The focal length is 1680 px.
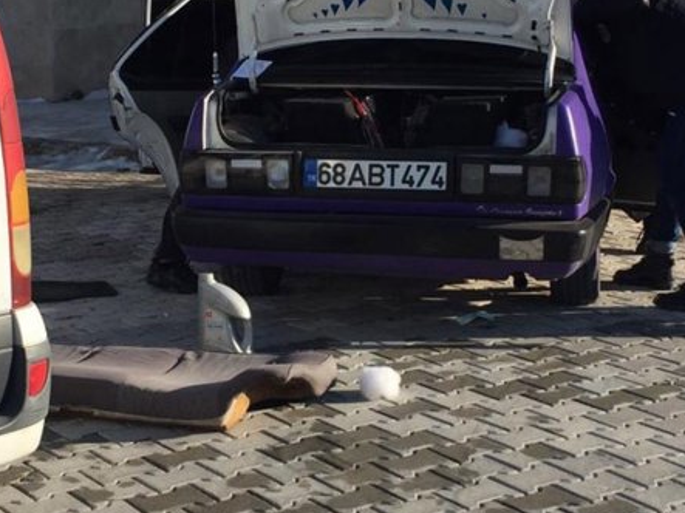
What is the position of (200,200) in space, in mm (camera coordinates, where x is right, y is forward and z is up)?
(-616, 7235, 244)

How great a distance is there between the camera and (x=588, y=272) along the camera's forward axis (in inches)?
301

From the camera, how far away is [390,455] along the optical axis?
5604 millimetres

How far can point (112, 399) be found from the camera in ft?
19.4

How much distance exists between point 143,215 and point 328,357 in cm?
410

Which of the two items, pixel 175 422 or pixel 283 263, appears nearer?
pixel 175 422

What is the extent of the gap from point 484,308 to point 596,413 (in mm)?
1739

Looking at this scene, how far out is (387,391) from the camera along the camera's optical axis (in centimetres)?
623

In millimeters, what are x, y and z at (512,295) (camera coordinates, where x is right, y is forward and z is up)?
(813, 8033, -189)

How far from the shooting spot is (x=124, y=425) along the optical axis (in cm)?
593

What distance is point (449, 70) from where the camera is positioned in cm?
770

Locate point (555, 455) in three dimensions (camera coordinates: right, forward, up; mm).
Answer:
(711, 5601, -662)

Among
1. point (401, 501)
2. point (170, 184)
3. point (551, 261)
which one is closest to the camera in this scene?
point (401, 501)

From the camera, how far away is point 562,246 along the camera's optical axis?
22.6 ft

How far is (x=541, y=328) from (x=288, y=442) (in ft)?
6.52

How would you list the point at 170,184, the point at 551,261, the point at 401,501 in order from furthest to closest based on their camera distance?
the point at 170,184 → the point at 551,261 → the point at 401,501

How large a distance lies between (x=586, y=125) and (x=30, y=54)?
8.92 metres

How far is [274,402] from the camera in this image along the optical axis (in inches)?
243

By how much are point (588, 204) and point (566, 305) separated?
2.77 ft

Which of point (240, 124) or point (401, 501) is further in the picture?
point (240, 124)

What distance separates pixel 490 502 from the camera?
5149 mm

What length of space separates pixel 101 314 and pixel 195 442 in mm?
2027

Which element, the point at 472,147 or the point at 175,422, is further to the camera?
the point at 472,147
